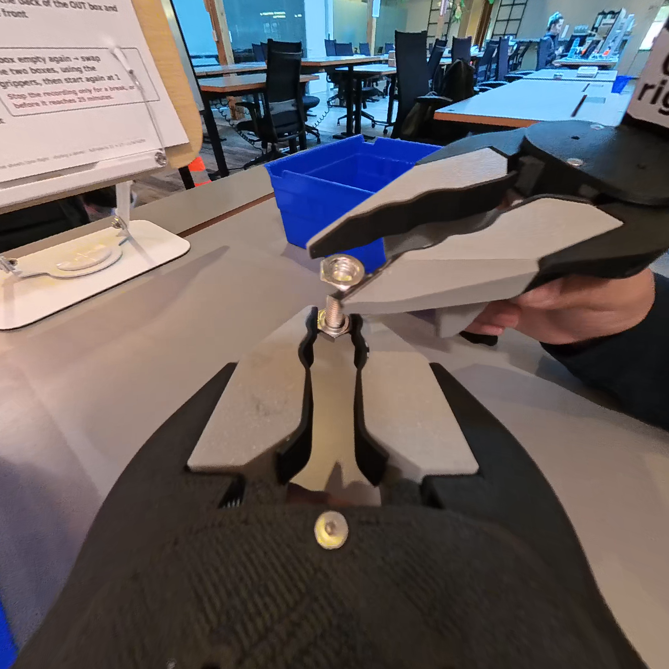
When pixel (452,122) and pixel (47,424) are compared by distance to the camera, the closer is pixel (47,424).
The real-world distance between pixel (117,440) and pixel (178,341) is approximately ninety-nine millimetres.
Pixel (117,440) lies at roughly two hundred eight millimetres from the camera.
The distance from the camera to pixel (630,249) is ninety-one millimetres.
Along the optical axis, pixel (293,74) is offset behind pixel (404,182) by two thousand three hundred thirty-five millimetres.
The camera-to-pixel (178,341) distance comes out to two hundred seventy-seven millimetres.
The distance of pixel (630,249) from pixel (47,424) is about three hundred fifty-five millimetres.
